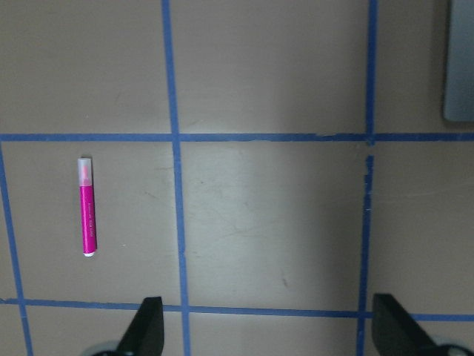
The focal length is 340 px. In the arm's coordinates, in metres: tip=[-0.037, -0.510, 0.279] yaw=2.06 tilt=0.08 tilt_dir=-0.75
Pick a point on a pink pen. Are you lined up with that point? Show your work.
Pink pen: at (84, 165)
Spot straight below the gripper: (266, 193)
Offset right in the image: about -0.234 m
Offset up in the image: about 0.042 m
Image right, in the arm's axes = (cos(yaw), sin(yaw)) = (cos(2.06), sin(2.06)) = (-0.470, 0.883)
Image up, in the arm's axes = (-sin(yaw), cos(yaw)) = (-0.883, -0.470)
Move = offset right * image right + offset up * image up = -0.234 * (-0.470, 0.883) + 0.042 * (-0.883, -0.470) = (0.073, -0.226) m
Goal = tip + move = (-0.037, -0.510) + (0.073, -0.226) = (0.036, -0.736) m
Distance to move = sqrt(0.073^2 + (-0.226)^2) = 0.237 m
Lined up (within 0.02 m)? 0.237 >= 0.02, so no
